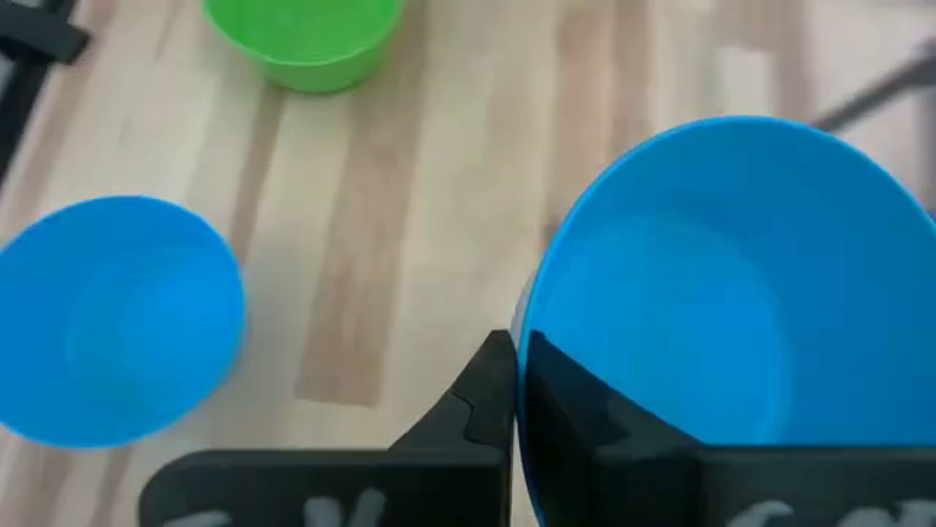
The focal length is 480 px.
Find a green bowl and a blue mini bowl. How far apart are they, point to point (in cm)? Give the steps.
Green bowl: at (313, 38), depth ≈ 31.7 cm
Blue mini bowl: at (122, 290), depth ≈ 26.0 cm
Gap in the image plane ≈ 18.7 cm
Depth gap = 31.7 − 26.0 = 5.7 cm
Straight-line distance = √(gap in the image plane² + depth gap²) = √(18.7² + 5.7²) = 19.5 cm
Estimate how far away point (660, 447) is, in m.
0.058
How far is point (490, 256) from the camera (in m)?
0.296
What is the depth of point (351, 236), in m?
0.287
